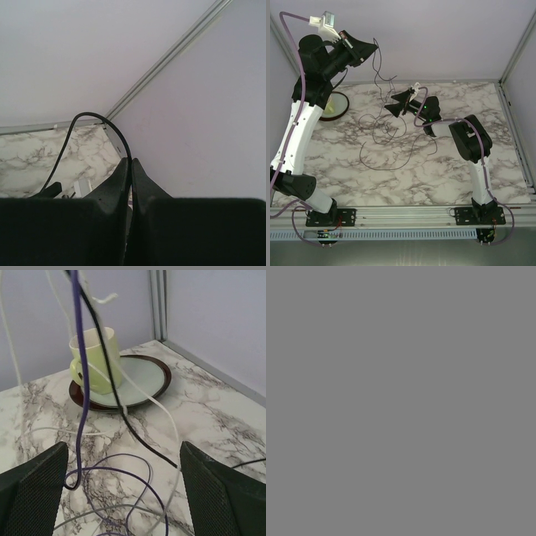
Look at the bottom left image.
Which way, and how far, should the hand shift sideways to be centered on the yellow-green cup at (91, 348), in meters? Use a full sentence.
Measured sideways from the fingers, the position of the yellow-green cup at (91, 348) is 0.054 meters to the left.

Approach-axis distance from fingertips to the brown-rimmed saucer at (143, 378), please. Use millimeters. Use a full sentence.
The forward offset of the brown-rimmed saucer at (143, 378) from the gripper's fingertips along the gripper's axis is 302 millimeters.

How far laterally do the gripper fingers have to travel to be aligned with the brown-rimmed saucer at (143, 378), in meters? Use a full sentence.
The off-center distance of the brown-rimmed saucer at (143, 378) from the gripper centerline is 0.035 meters to the right.

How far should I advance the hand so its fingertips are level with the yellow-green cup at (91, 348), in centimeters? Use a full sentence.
Looking down the gripper's axis, the fingertips are behind the yellow-green cup at (91, 348) by 26.8 centimeters.

